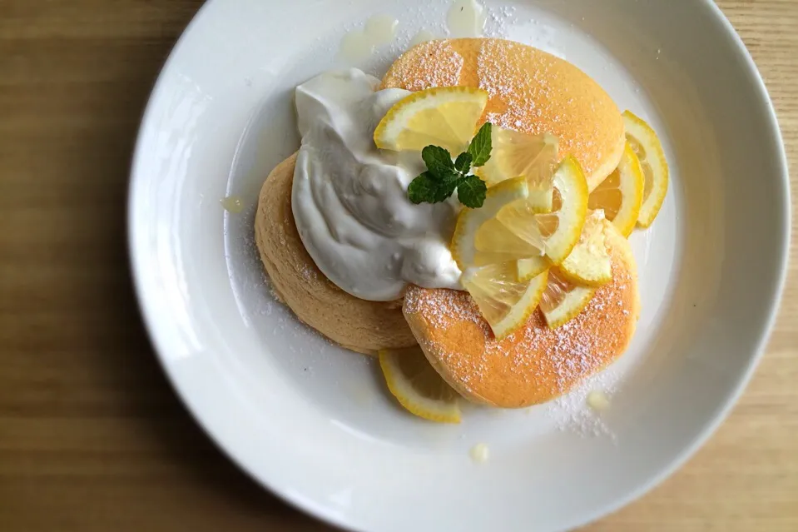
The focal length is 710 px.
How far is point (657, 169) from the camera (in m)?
0.31
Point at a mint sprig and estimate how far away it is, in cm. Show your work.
Pixel: (453, 173)
Endpoints: (411, 201), (490, 147)
Size in pixels = sqrt((490 - 411)**2 + (201 - 147)**2) = 96 px
True size ~ 3.4 cm
Depth = focal length * true size / size in pixels = 710 * 3.4 / 96 = 25.1 cm
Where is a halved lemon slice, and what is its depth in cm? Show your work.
Pixel: (648, 166)
Endpoints: (631, 111), (653, 221)
Size in pixels = sqrt((653 - 631)**2 + (221 - 111)**2) = 112 px
True size ~ 4.9 cm
Depth = focal length * true size / size in pixels = 710 * 4.9 / 112 = 31.1 cm
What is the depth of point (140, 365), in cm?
30.9
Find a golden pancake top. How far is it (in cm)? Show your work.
Pixel: (523, 95)
Endpoints: (413, 47), (623, 138)
Size in pixels = sqrt((623 - 413)**2 + (138 - 47)**2) = 229 px
True size ~ 9.2 cm
Depth = focal length * true size / size in pixels = 710 * 9.2 / 229 = 28.5 cm
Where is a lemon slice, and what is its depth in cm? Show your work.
Pixel: (433, 120)
Endpoints: (374, 136), (487, 103)
Size in pixels = sqrt((487 - 374)**2 + (136 - 103)**2) = 118 px
True size ~ 4.3 cm
Depth = focal length * true size / size in pixels = 710 * 4.3 / 118 = 25.9 cm
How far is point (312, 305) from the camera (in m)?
0.30
